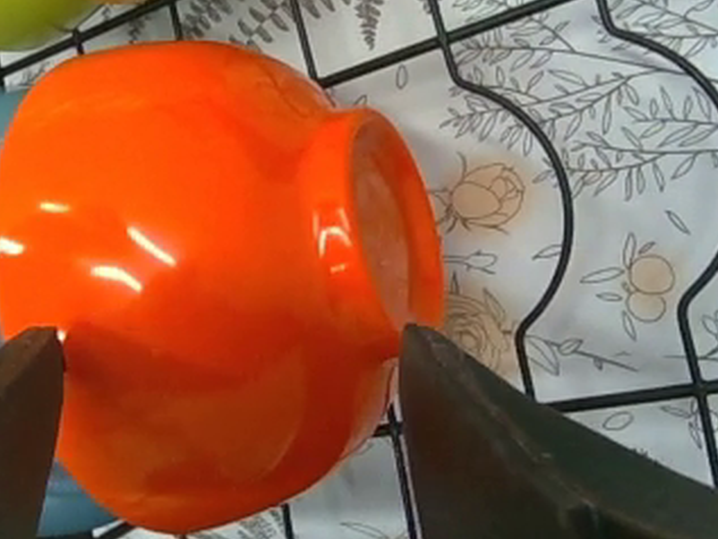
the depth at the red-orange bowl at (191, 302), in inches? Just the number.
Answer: 5.5
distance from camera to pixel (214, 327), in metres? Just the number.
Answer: 0.142
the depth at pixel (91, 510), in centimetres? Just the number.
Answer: 17.5
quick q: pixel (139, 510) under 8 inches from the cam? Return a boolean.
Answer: true
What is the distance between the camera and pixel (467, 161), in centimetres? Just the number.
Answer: 23.9
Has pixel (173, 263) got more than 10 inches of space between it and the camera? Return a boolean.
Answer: false
